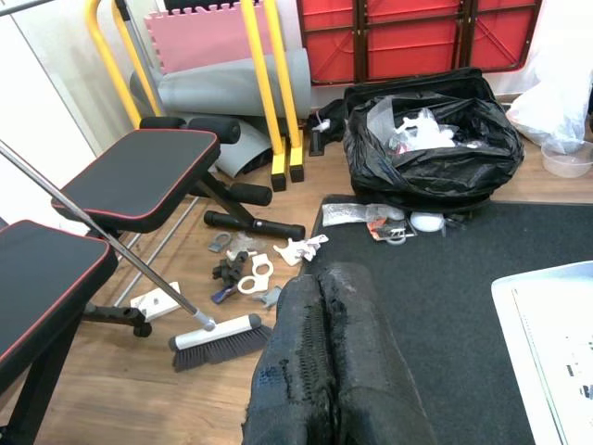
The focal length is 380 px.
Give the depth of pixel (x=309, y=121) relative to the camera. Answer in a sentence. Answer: Pixel (x=309, y=121) is at a depth of 1.65 m.
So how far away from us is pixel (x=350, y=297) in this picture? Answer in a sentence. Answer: Pixel (x=350, y=297) appears at a camera distance of 0.08 m.
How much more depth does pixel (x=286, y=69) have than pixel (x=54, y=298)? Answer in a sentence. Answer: Compared with pixel (x=54, y=298), pixel (x=286, y=69) is farther from the lens by 0.75 m.
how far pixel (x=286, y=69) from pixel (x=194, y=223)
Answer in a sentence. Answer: Pixel (x=286, y=69) and pixel (x=194, y=223) sit about 0.64 m from each other.
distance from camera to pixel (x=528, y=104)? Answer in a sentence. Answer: Seen from the camera, pixel (x=528, y=104) lies at a depth of 1.37 m.
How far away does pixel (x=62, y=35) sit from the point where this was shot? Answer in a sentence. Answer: Seen from the camera, pixel (x=62, y=35) lies at a depth of 1.20 m.
